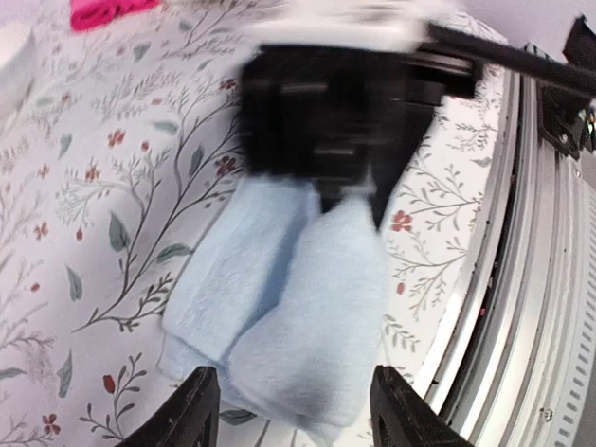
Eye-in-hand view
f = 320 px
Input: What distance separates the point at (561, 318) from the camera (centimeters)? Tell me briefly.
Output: Relative to the camera, the point at (561, 318) sits at a depth of 20.1 cm.
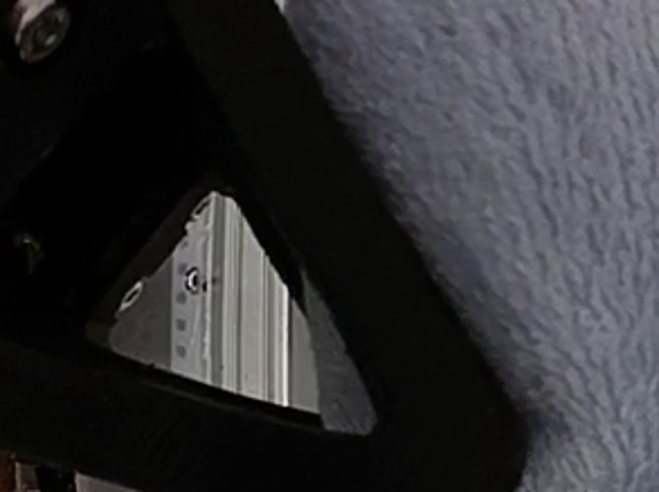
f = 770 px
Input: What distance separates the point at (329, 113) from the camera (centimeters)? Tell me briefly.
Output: Relative to the camera, the point at (329, 113) sits at a depth of 6.7 cm.
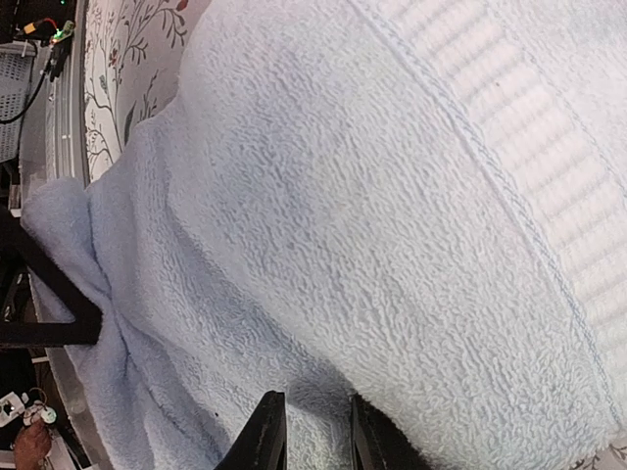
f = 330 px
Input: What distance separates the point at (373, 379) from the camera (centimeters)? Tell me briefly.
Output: Relative to the camera, the point at (373, 379) sits at a depth of 8.4 cm.
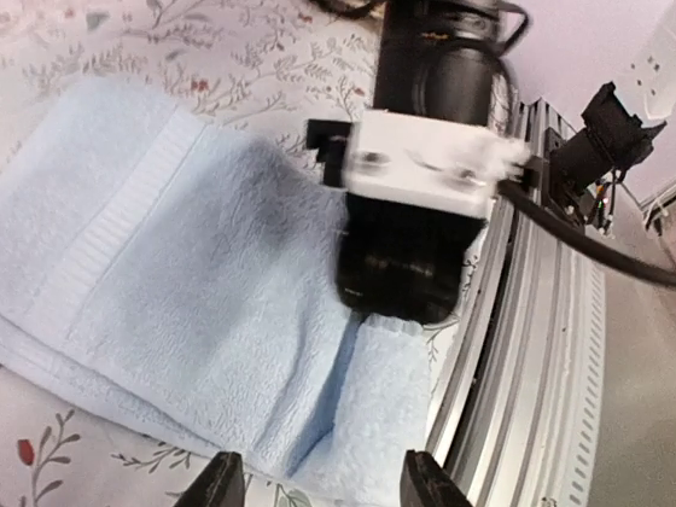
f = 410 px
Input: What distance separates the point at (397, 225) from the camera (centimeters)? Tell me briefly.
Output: Relative to the camera, the point at (397, 225) sits at a depth of 18.4 cm.
